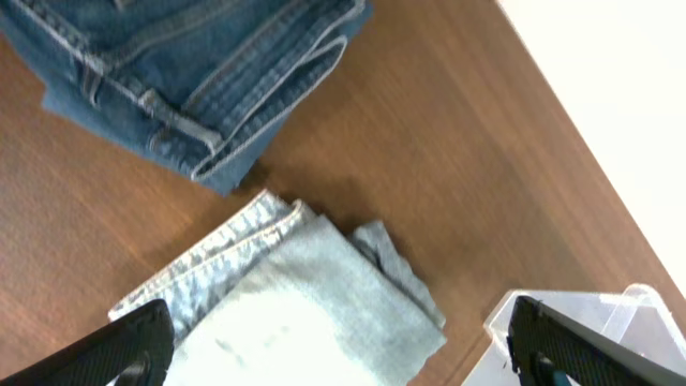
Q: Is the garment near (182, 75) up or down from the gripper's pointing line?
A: up
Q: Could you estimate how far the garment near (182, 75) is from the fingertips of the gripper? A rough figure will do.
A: 226mm
